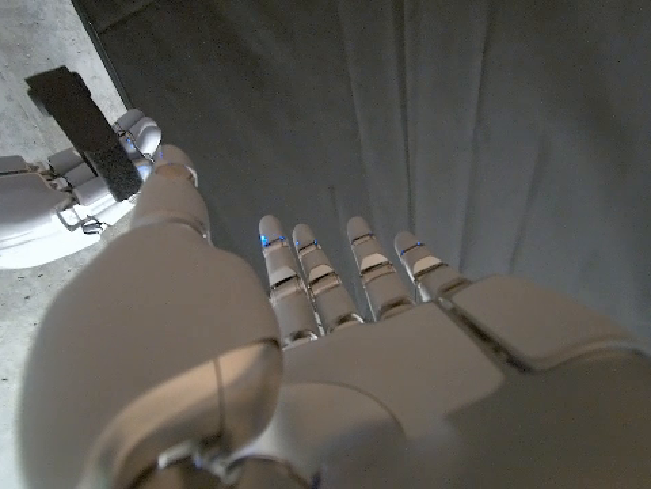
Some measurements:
The range from the camera to the spot at x=30, y=64 is 68.5cm.
Of the spot at x=263, y=65 and the spot at x=592, y=216, the one in front from the camera's view is the spot at x=592, y=216.
The 3D distance between the spot at x=609, y=290 and the spot at x=402, y=129 comes to 40.9cm.
Seen from the camera, the spot at x=94, y=114 lies at a depth of 21.6cm.
The estimated depth of the spot at x=360, y=37 from the camera is 48.0cm.
The photo places the spot at x=609, y=290 at a depth of 50.8cm.
Along the camera's viewing axis, the spot at x=402, y=129 is 52.6cm out.
